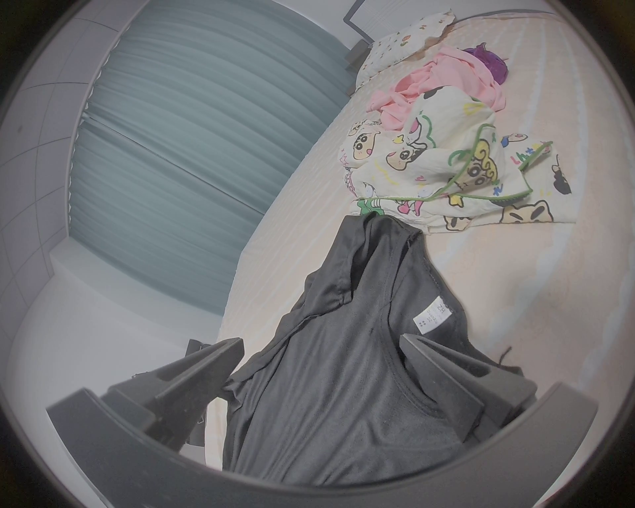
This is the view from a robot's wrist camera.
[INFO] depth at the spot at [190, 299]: 189.9 cm
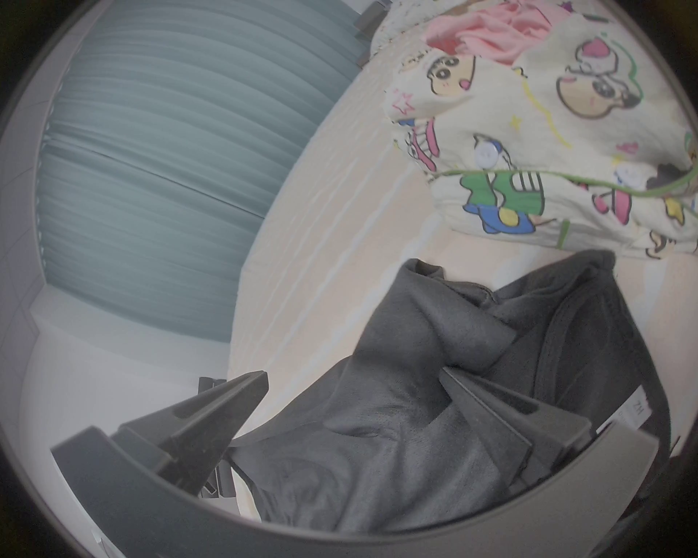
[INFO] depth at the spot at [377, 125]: 28.6 cm
